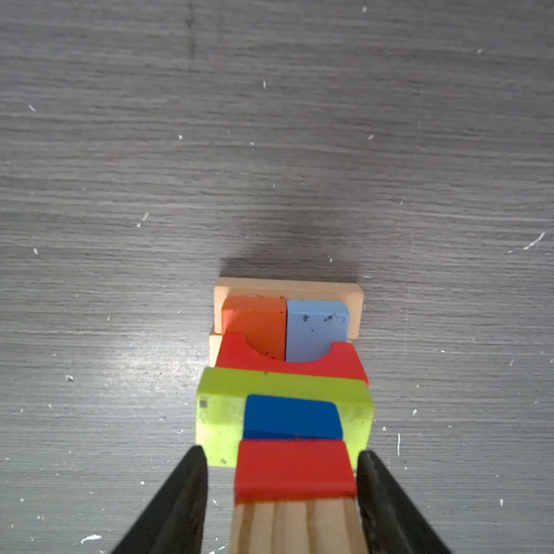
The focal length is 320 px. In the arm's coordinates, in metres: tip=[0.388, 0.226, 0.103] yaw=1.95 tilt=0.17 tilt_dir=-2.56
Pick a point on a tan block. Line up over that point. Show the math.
Tan block: pixel (296, 533)
Spot straight below the gripper: (287, 356)
Error right in the picture ≈ 0.004 m
Error up in the picture ≈ 0.006 m (as if seen from straight overhead; perspective puts the point's pixel below the landing spot)
Picture right, in the arm's axes = (cos(yaw), sin(yaw)) = (cos(1.95), sin(1.95)) = (-0.370, 0.929)
Picture up, in the arm's axes = (-sin(yaw), cos(yaw)) = (-0.929, -0.370)
Move = error right * picture right + error up * picture up = 0.004 * (-0.370, 0.929) + 0.006 * (-0.929, -0.370) = (-0.007, 0.001) m
New position = tip + move = (0.388, 0.226) + (-0.007, 0.001) = (0.381, 0.227) m
Distance to move = sqrt((-0.007)^2 + 0.001^2) = 0.007 m
Lined up before the move (within 0.02 m)? 0.007 < 0.02, so yes
